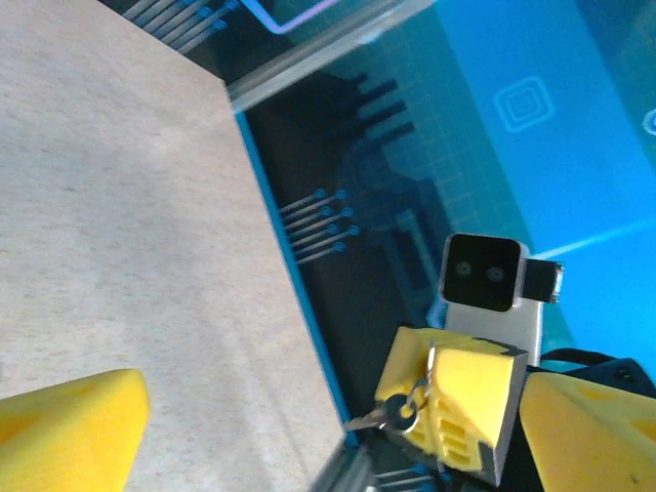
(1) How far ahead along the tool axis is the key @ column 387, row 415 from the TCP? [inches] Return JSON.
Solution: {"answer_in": 1.7}
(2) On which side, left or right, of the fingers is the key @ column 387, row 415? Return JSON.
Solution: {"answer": "right"}
